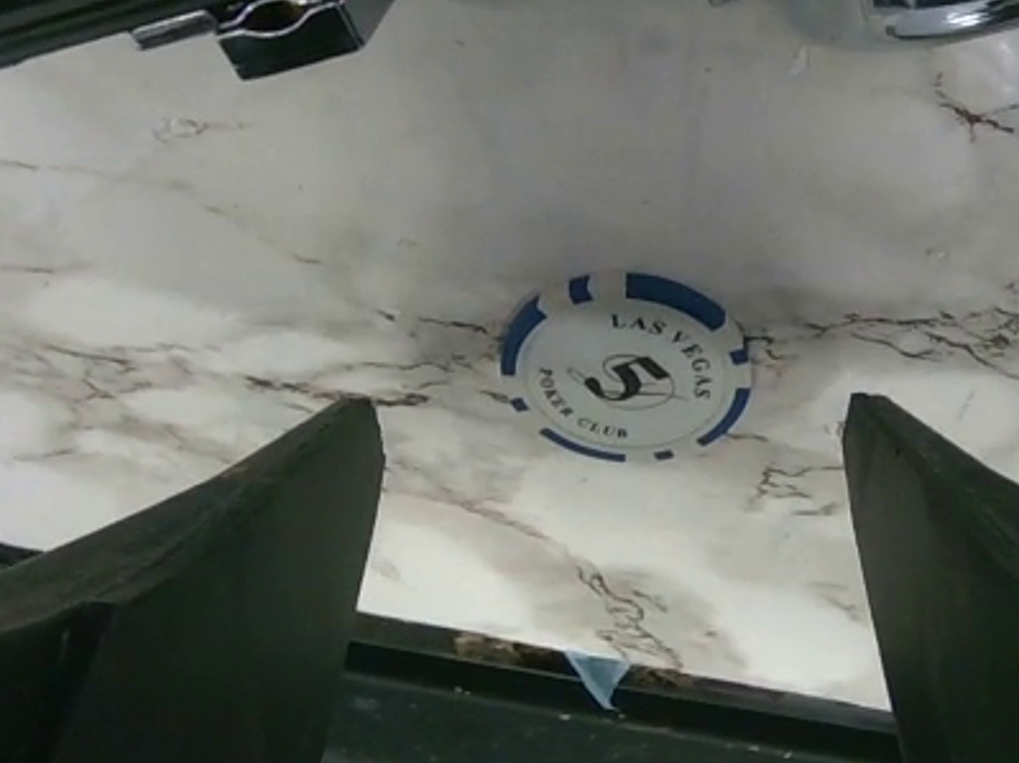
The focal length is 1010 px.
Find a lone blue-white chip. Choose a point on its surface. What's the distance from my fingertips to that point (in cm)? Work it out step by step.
Where the fingertips would meet: pixel (611, 418), depth ≈ 14.9 cm
Lone blue-white chip: pixel (624, 366), depth ≈ 16.0 cm
Ahead = object depth - fingertip depth = 16.0 - 14.9 = 1.1 cm
Right of the fingertips ≈ 0.2 cm
Down from the fingertips ≈ -0.7 cm
Total distance = sqrt(ahead^2 + right^2 + down^2) = sqrt(1.1^2 + 0.2^2 + (-0.7)^2) = 1.3 cm
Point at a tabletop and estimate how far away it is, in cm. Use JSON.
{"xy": [213, 230], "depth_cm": 14.8}
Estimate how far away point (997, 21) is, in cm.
11.1
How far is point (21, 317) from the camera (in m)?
0.16
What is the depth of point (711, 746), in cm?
24.9
